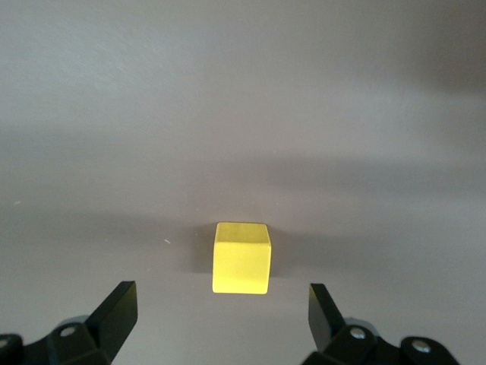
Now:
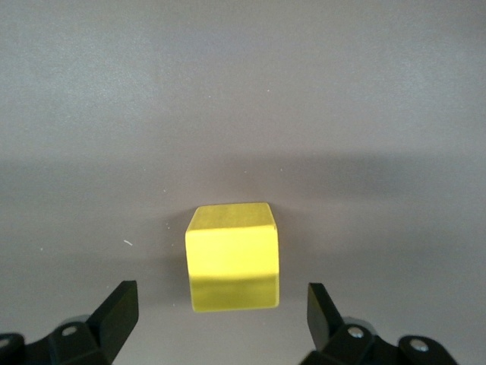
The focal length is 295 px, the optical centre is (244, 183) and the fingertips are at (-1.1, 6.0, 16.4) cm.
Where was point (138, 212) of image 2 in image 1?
[177, 221]
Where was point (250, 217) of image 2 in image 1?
[254, 236]
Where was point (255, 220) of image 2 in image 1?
[257, 238]
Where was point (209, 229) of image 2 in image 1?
[228, 242]
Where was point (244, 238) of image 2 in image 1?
[250, 250]
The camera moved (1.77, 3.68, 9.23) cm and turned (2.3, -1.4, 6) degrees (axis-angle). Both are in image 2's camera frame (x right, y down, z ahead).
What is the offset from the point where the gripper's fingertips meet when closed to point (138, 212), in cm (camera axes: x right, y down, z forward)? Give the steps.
In image 1: (177, 221)
Lens distortion: small
With the camera's turn undone = (177, 221) rotated by (-2.3, 1.4, -6) degrees = (189, 239)
Disparity in x = 189 - 138 = 51 px
Pixels from centre = 189 - 244 = -55 px
Depth = (focal length * move right - pixels from centre * move ahead) / disparity = (295 * 1.77 - (-55) * 9.23) / 51 = (522.15 - (-507.65)) / 51 = 1029.8 / 51 = 20.2 cm
Right of the camera = (x - centre x) * depth / focal length = (138 - 244) * 20.2 / 295 = -7.3 cm
Down from the camera = (y - centre y) * depth / focal length = (212 - 183) * 20.2 / 295 = 2.0 cm
From the fingertips = (right, down, depth) - fingertips = (-7.3, 2.0, 20.2) - (-1.1, 6.0, 16.4) = (-6.2, -4.0, 3.8) cm
Would closing now pinch that exact spot? no
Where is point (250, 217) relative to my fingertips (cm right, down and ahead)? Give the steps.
In image 1: (254, 236)
Lens distortion: small
With the camera's turn undone = (254, 236) rotated by (-2.3, 1.4, -6) degrees = (267, 247)
Disparity in y = 247 - 217 = 30 px
Pixels from centre = 247 - 183 = 64 px
Depth = (focal length * move down - pixels from centre * move ahead) / disparity = (295 * 3.68 - 64 * 9.23) / 30 = (1085.6 - 590.72) / 30 = 494.88 / 30 = 16.5 cm
Right of the camera = (x - centre x) * depth / focal length = (250 - 244) * 16.5 / 295 = 0.3 cm
Down from the camera = (y - centre y) * depth / focal length = (217 - 183) * 16.5 / 295 = 1.9 cm
From the fingertips = (right, down, depth) - fingertips = (0.3, 1.9, 16.5) - (-1.1, 6.0, 16.4) = (1.4, -4.1, 0.1) cm
Would closing now pinch that exact spot? no
